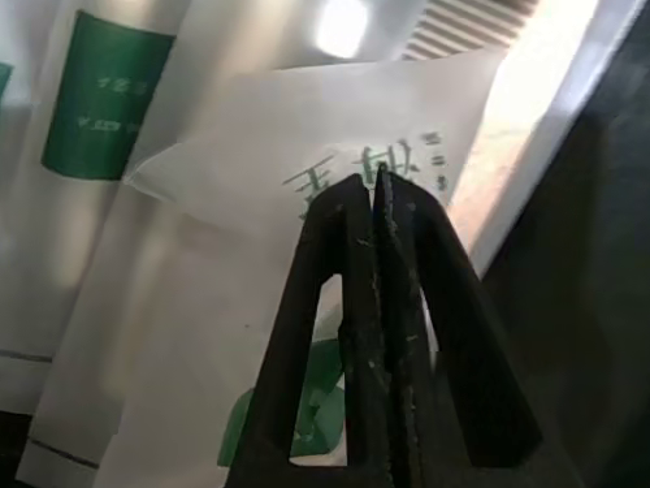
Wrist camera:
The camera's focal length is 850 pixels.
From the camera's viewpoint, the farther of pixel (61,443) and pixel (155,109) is pixel (61,443).
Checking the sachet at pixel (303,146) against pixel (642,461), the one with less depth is the sachet at pixel (303,146).
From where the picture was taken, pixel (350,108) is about 0.146 m away.
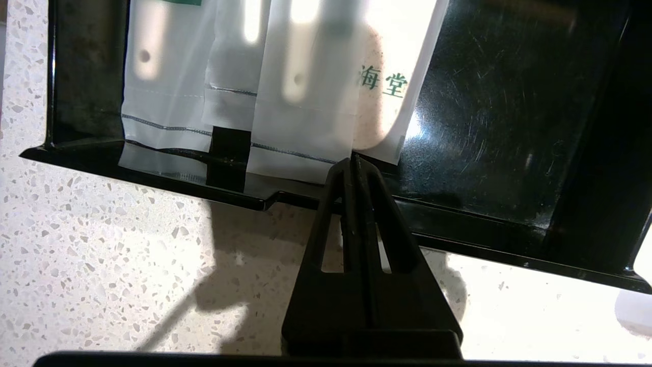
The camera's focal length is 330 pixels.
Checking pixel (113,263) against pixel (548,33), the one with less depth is pixel (548,33).
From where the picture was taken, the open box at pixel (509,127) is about 0.151 m away.
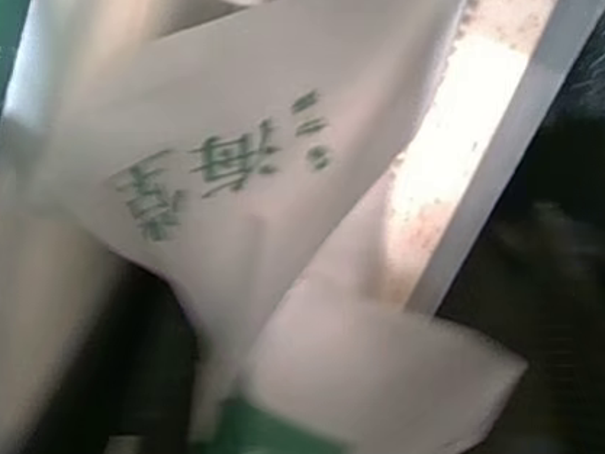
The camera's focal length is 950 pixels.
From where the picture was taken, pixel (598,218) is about 0.143 m away.
